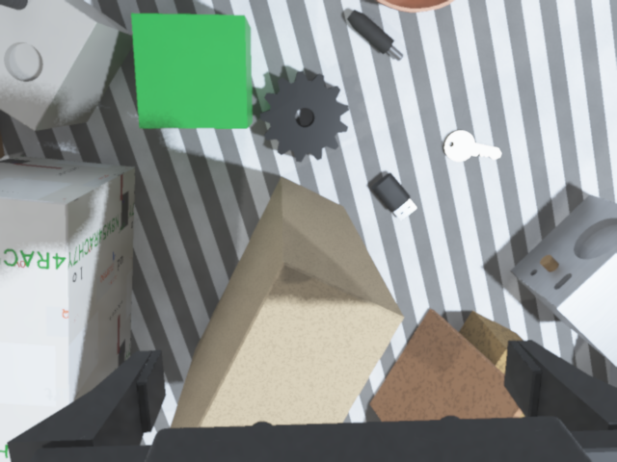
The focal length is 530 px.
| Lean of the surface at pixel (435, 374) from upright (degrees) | 23 |
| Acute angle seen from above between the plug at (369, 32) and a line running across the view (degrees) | 38 |
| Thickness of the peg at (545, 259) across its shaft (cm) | 0.9 |
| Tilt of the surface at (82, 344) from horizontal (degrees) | 90 |
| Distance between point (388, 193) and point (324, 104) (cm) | 7.5 |
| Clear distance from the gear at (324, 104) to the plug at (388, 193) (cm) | 3.9 |
